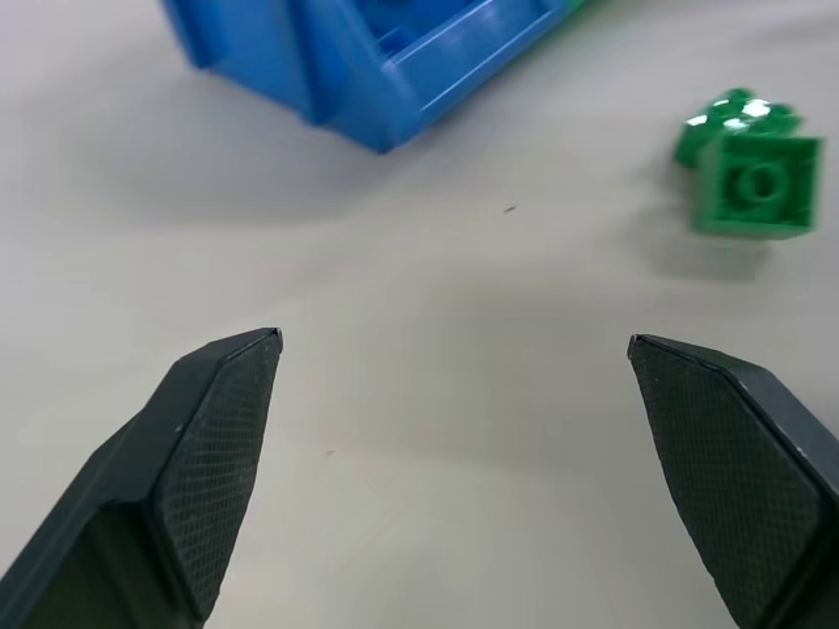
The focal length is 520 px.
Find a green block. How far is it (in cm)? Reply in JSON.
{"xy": [755, 177], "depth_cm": 17.5}
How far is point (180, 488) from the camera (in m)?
0.062
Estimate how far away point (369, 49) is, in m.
0.182
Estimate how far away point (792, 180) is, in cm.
17.5
